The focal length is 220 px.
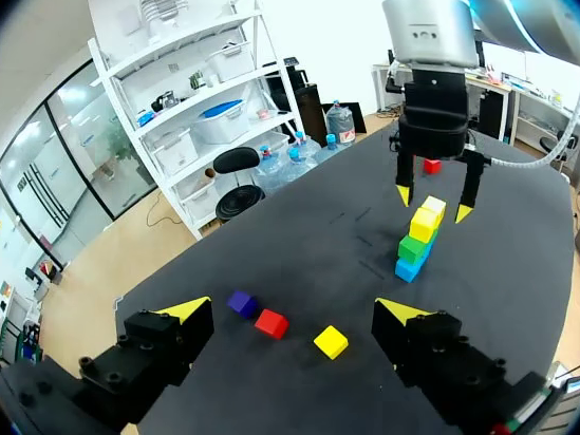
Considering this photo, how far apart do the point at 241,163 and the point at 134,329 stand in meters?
1.292

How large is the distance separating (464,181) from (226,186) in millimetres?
1477

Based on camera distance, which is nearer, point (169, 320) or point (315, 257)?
point (169, 320)

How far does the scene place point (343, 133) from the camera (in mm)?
2049

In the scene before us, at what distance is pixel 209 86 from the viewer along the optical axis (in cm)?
128.4

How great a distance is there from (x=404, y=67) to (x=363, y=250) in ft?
8.249

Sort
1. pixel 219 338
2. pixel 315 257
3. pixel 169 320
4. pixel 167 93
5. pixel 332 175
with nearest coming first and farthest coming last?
1. pixel 169 320
2. pixel 219 338
3. pixel 315 257
4. pixel 332 175
5. pixel 167 93

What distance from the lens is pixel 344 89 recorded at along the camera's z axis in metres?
2.197

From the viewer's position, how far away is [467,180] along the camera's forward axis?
0.205 metres

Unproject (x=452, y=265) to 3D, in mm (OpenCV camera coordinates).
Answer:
(256, 75, 276)

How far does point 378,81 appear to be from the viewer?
7.465 ft

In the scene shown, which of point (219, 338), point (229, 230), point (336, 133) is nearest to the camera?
point (219, 338)

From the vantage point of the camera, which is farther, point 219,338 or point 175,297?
point 175,297

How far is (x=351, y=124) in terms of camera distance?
201.1 cm

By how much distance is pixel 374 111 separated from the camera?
2.575m

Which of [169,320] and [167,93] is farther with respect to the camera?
[167,93]

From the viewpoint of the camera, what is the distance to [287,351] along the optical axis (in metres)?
0.265

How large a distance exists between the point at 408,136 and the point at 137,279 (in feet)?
6.914

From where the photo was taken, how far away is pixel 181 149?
1.298 m

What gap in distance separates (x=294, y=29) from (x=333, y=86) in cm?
79.2

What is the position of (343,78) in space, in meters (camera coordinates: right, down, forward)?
(0.604, -1.572, 2.110)

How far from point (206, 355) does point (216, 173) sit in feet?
4.527

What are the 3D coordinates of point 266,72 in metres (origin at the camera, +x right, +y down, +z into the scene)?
(-0.167, -1.036, 1.338)
